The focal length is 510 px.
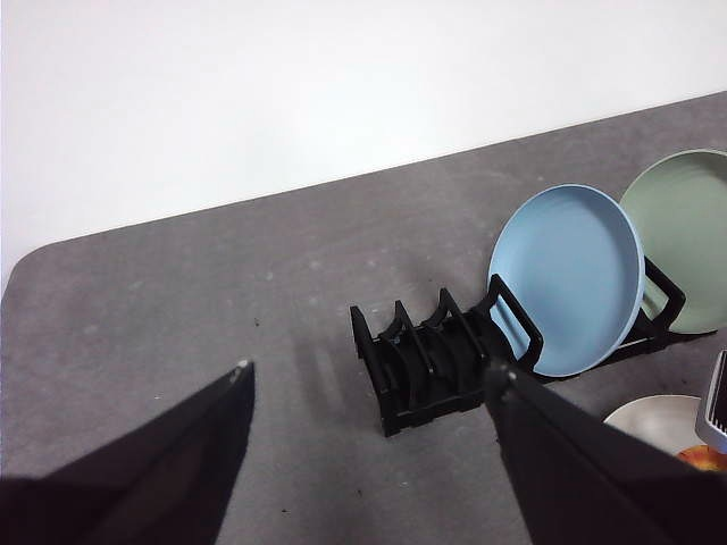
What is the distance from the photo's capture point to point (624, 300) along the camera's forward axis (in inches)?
18.73

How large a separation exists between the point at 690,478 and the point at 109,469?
8.2 centimetres

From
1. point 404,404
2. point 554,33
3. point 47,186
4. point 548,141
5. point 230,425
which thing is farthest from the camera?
point 548,141

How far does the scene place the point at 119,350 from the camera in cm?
64.5

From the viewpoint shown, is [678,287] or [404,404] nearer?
[404,404]

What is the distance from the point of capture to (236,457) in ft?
0.38

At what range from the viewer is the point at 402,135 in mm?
869

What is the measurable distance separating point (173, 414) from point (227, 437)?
0.047 ft

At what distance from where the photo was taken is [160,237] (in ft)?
2.63

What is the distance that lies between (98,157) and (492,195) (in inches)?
23.38

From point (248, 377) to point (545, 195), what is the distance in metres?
0.50

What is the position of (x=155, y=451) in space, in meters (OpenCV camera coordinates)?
(-0.036, 0.030, 0.086)

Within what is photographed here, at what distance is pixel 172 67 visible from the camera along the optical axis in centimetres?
70.9

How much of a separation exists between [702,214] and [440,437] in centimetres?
37.2

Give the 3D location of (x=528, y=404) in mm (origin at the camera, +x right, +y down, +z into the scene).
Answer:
(32, 27, 105)

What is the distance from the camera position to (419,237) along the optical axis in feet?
2.48

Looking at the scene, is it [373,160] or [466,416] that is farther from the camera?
[373,160]

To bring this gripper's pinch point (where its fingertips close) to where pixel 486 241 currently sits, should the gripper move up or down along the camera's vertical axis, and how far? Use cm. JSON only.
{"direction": "up", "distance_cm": 7.3}

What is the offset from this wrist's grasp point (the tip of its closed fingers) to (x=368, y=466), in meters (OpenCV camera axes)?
(-0.004, 0.164, 0.378)

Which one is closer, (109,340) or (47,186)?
(109,340)

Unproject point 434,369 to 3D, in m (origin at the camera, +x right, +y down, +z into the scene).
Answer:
(0.069, 0.106, 0.569)

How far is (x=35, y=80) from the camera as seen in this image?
2.215 feet

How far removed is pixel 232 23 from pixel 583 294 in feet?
1.85

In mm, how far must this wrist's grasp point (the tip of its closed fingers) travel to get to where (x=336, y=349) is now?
494

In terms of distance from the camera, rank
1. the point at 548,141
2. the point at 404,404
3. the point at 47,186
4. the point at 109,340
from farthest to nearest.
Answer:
the point at 548,141
the point at 47,186
the point at 109,340
the point at 404,404

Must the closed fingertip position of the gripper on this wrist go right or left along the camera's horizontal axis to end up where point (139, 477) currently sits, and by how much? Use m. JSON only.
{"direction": "left", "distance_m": 0.035}

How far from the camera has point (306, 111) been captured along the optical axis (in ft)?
2.62
